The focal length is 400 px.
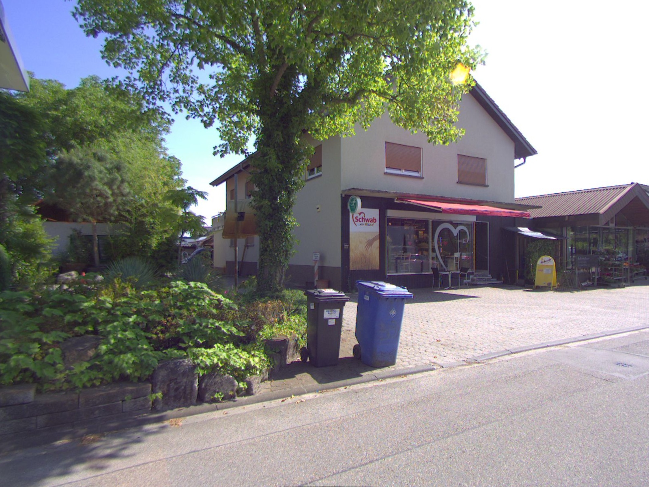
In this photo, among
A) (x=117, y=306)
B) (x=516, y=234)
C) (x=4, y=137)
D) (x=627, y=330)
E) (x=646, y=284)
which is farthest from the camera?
(x=516, y=234)

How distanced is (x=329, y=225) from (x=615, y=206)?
1356cm

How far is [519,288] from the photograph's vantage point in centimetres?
1559

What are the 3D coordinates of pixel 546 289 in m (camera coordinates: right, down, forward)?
(8.67, 1.71, 15.41)

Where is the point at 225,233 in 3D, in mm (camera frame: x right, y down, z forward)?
(-2255, -231, 9137)

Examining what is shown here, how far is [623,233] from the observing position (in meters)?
21.6

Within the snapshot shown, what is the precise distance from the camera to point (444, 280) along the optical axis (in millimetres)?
17281

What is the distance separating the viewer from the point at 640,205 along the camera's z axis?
65.8ft

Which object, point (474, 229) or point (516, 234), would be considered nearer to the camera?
point (474, 229)

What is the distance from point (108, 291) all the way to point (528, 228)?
19.1 m

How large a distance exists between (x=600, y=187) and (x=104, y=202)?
23.7 metres

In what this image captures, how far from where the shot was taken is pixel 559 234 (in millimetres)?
18411

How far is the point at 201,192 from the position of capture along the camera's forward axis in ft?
25.6

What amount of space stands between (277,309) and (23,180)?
24.9 meters

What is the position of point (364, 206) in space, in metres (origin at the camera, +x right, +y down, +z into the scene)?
(1.52, -1.35, 15.31)

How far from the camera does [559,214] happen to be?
18790mm

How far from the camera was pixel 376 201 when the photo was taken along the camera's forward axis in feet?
51.3

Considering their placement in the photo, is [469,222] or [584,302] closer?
[584,302]

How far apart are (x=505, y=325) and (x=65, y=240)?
19.7 metres

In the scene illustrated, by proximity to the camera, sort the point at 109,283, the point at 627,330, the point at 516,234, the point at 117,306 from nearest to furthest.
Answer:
the point at 117,306
the point at 109,283
the point at 627,330
the point at 516,234

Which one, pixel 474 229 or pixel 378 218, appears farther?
pixel 474 229

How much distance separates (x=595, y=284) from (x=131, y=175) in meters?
21.4

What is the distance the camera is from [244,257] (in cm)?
2500
